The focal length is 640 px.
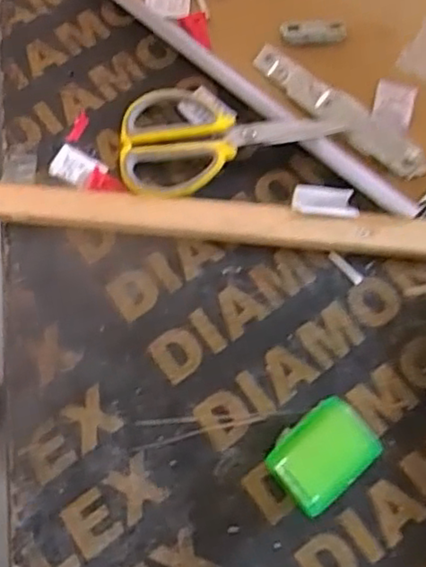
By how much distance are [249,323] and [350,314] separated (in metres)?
0.072

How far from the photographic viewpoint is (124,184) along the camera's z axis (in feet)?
1.577

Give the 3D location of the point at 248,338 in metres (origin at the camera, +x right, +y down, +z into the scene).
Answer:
(0.024, 0.037, 0.464)

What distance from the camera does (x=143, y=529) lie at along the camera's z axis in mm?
431

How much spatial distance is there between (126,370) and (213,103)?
216 millimetres

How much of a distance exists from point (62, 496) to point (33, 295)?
13.5 cm

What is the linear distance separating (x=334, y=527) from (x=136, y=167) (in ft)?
0.919

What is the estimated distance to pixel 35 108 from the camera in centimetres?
49.0

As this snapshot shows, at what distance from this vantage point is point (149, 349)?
45.5 centimetres

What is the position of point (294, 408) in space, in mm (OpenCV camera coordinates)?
(54, 83, 455)

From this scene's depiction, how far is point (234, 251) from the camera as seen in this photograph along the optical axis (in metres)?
0.478

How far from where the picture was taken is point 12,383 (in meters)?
0.441

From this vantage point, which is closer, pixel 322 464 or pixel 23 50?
pixel 322 464

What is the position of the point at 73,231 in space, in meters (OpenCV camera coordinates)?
(-0.105, -0.039, 0.470)

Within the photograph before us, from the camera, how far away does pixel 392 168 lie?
0.482 m

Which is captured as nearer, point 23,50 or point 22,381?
point 22,381

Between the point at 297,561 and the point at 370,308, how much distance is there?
172 millimetres

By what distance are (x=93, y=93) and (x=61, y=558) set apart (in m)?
0.335

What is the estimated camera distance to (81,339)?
45.3cm

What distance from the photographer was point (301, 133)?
1.532ft

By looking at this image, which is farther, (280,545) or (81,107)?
(81,107)
